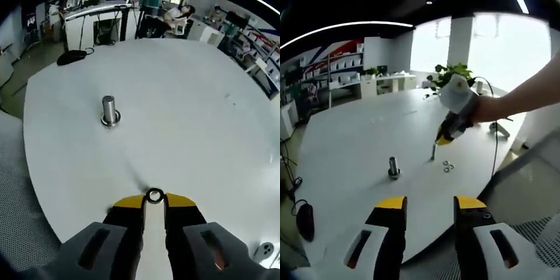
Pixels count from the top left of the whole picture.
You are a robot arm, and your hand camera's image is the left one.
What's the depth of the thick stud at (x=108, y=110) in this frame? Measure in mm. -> 185
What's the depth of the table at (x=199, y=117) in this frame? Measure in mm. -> 265
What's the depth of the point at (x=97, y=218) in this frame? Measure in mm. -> 158
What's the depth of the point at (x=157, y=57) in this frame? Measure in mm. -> 359
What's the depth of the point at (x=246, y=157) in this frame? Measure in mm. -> 237
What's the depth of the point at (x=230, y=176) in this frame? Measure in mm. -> 210
